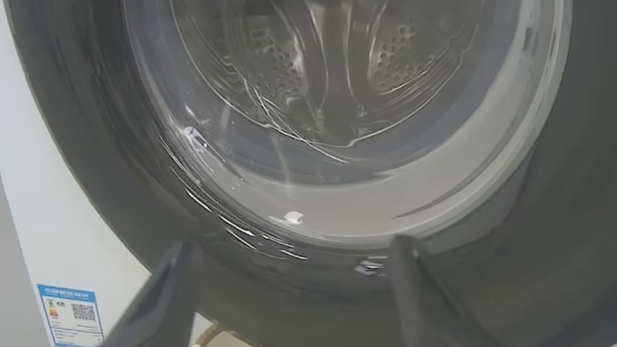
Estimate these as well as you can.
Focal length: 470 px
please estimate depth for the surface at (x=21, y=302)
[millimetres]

662 mm

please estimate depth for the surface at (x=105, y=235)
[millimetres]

483 mm

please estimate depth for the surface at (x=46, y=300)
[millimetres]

540 mm

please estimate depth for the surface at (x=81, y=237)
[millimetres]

486 mm

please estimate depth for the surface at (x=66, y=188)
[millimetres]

452 mm

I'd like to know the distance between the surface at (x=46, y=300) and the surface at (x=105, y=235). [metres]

0.13 m

